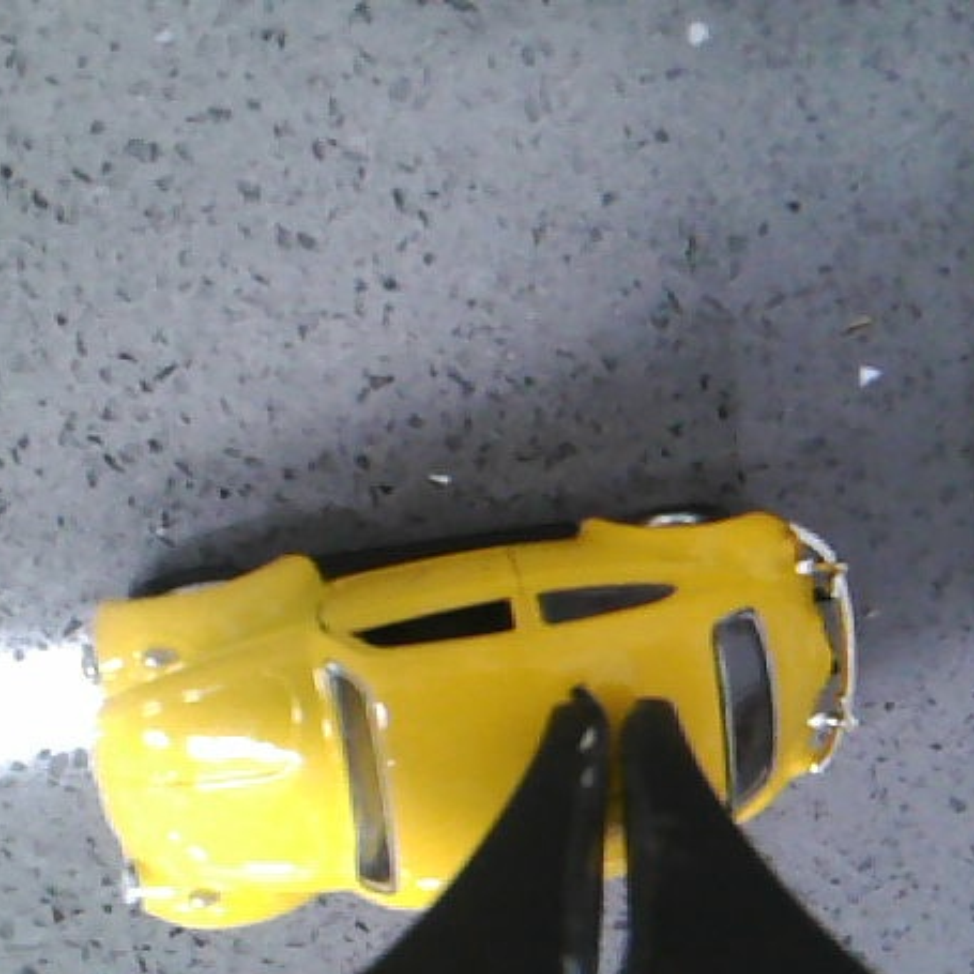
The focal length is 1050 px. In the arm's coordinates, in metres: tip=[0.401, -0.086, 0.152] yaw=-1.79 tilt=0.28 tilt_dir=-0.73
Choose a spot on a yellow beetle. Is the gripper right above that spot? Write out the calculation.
Yellow beetle: at (489, 686)
Spot straight below the gripper: (557, 654)
Gap right in the image ≈ -0.012 m
Gap up in the image ≈ 0.009 m, after correcting for the viewing angle (in raw pixels, the point is below the landing spot)
Image right, in the arm's axes = (cos(yaw), sin(yaw)) = (cos(-1.79), sin(-1.79)) = (-0.217, -0.976)
Image up, in the arm's axes = (-sin(yaw), cos(yaw)) = (0.976, -0.217)
Move = gap right * image right + gap up * image up = -0.012 * (-0.217, -0.976) + 0.009 * (0.976, -0.217) = (0.011, 0.010) m
Goal = tip + move = (0.401, -0.086) + (0.011, 0.010) = (0.412, -0.076) m
Length of the move = sqrt(0.011^2 + 0.010^2) = 0.015 m
Lined up (within 0.02 m)? 0.015 < 0.02, so yes
